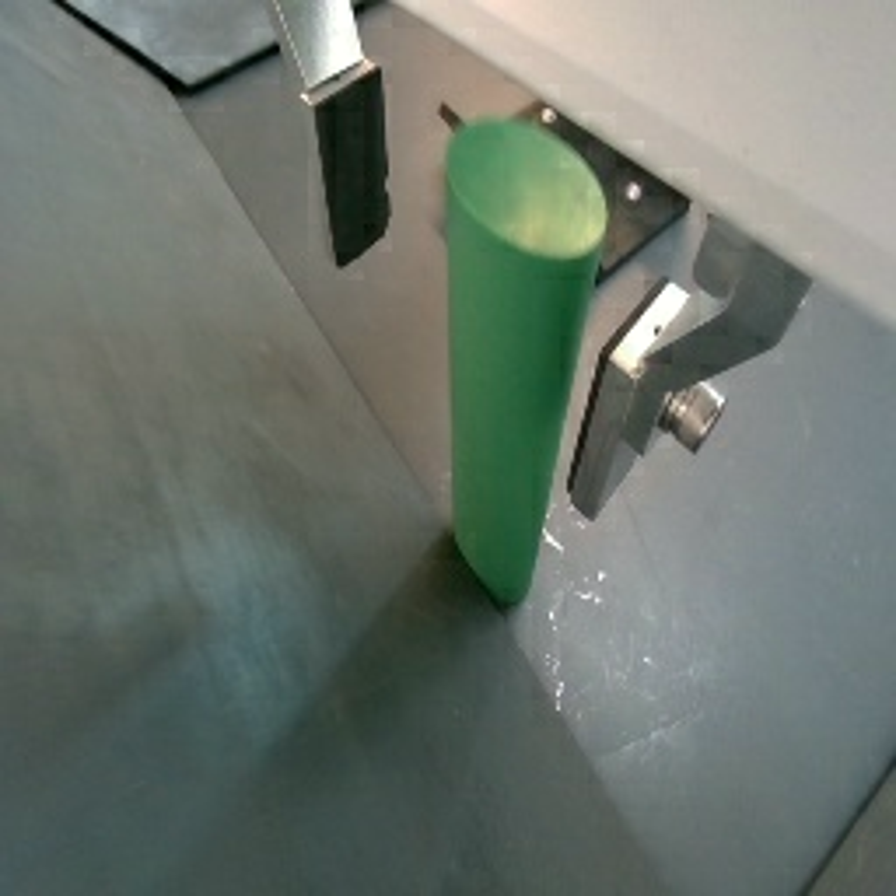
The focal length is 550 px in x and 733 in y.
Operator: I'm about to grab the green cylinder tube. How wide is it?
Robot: The width across the green cylinder tube works out to 33 millimetres.
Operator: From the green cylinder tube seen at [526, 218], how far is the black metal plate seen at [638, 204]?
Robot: The straight-line distance between the green cylinder tube seen at [526, 218] and the black metal plate seen at [638, 204] is 249 millimetres.
